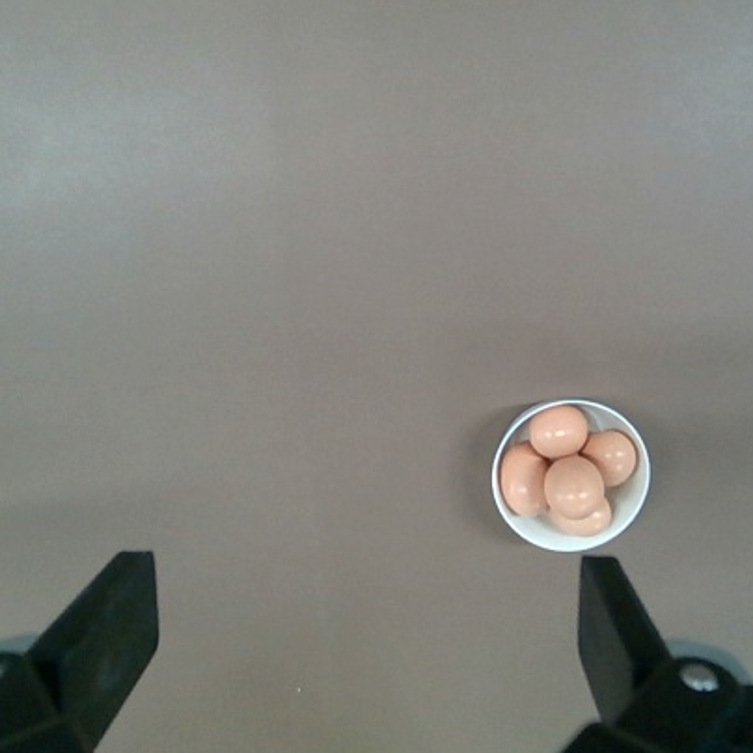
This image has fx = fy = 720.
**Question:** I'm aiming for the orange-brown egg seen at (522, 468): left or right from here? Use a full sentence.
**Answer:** From the hand's current position, the orange-brown egg seen at (522, 468) is to the right.

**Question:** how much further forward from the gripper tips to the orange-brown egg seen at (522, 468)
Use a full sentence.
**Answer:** The remaining forward travel before the fingers are even with the orange-brown egg seen at (522, 468) is 36.7 centimetres.

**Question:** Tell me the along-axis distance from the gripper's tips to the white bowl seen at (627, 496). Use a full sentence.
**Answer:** The remaining forward travel before the fingers are even with the white bowl seen at (627, 496) is 37.3 centimetres.

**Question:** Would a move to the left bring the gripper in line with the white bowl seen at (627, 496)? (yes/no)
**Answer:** no

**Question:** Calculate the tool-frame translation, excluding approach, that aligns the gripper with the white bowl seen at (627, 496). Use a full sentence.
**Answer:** Aligning the claw with the white bowl seen at (627, 496) in gripper coordinates takes 17.1 centimetres to the right and 12.8 centimetres down.

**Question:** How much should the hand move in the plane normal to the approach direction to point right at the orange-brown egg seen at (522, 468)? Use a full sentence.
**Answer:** The in-plane displacement from the gripper axis to the orange-brown egg seen at (522, 468) amounts to 9.0 centimetres to the right and 10.3 centimetres down.

